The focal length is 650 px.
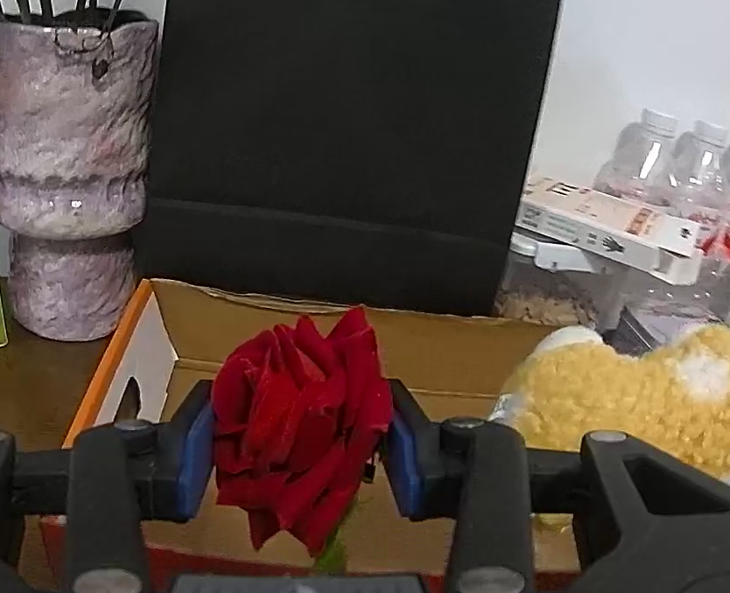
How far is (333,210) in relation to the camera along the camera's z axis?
16.89 inches

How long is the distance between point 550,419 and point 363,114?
0.282 m

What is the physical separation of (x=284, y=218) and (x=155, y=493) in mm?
342

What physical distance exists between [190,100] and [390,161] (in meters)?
0.134

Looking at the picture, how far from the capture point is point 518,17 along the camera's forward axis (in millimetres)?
371

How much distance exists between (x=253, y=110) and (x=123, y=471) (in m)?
0.341

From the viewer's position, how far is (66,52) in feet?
1.136

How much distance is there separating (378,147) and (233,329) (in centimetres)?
16.0

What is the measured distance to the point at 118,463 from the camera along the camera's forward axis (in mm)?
88

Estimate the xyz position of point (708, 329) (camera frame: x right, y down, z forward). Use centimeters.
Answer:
(10.9, 1.2, 18.7)

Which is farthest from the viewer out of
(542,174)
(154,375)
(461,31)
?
(542,174)

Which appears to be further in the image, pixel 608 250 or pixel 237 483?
pixel 608 250

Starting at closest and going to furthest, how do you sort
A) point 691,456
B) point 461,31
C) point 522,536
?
point 522,536 < point 691,456 < point 461,31

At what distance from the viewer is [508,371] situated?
479 millimetres

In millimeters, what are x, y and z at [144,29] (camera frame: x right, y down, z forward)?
(-140, -172, 378)

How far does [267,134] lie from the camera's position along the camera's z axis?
0.402m

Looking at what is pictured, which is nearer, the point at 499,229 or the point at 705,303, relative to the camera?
the point at 499,229

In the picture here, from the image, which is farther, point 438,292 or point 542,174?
point 542,174

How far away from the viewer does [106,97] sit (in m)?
0.375

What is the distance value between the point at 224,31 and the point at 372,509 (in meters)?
0.300

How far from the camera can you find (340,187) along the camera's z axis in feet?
1.385

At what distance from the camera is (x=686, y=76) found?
0.517 m

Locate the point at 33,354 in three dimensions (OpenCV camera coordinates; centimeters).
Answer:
(-24.1, 4.7, 43.5)
